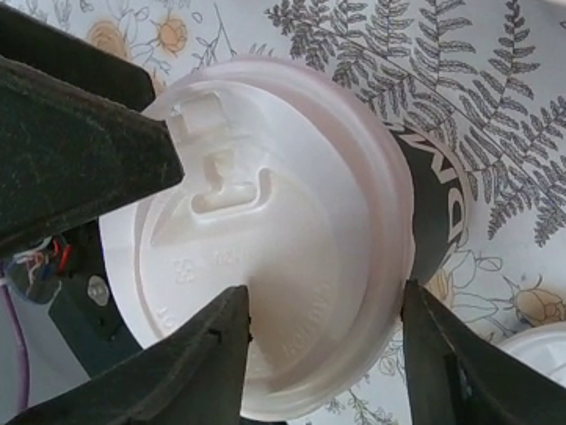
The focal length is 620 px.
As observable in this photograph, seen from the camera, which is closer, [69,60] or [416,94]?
[69,60]

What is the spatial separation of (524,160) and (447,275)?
5.7 centimetres

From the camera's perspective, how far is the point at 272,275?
0.475 feet

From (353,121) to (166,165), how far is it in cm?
4.4

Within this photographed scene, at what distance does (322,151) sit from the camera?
5.33 inches

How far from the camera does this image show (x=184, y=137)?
152 millimetres

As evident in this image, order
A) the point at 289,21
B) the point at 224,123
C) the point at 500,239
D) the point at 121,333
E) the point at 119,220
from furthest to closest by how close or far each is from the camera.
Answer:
the point at 121,333
the point at 289,21
the point at 500,239
the point at 119,220
the point at 224,123

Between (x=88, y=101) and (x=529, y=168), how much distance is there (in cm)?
16.3

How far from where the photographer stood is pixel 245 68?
150mm

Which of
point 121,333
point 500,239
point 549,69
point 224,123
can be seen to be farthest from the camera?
point 121,333

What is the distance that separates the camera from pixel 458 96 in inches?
9.13

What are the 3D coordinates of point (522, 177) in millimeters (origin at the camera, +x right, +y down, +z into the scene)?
(89, -13, 223)

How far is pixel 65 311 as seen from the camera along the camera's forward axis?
0.442 meters

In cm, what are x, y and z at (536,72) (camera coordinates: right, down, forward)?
(9.0, -5.0, 21.2)

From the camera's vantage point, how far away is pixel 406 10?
0.781 feet

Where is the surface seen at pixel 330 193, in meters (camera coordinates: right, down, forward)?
(0.011, -0.004, 0.136)

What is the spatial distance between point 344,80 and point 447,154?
0.056 metres

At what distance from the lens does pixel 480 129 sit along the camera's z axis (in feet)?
0.751

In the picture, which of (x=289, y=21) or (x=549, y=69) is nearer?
(x=549, y=69)

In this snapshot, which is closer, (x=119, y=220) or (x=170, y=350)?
(x=170, y=350)

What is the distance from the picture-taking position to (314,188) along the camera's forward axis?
0.138 m

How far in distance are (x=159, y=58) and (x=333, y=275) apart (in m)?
0.228
